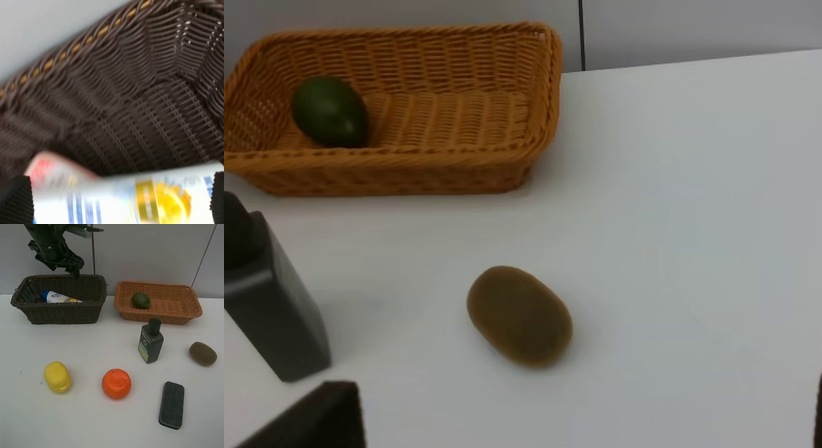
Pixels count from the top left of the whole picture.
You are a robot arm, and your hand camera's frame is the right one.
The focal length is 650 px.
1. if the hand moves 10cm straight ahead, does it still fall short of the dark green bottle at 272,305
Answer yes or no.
yes
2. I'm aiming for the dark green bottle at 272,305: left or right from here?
I'm going with left.
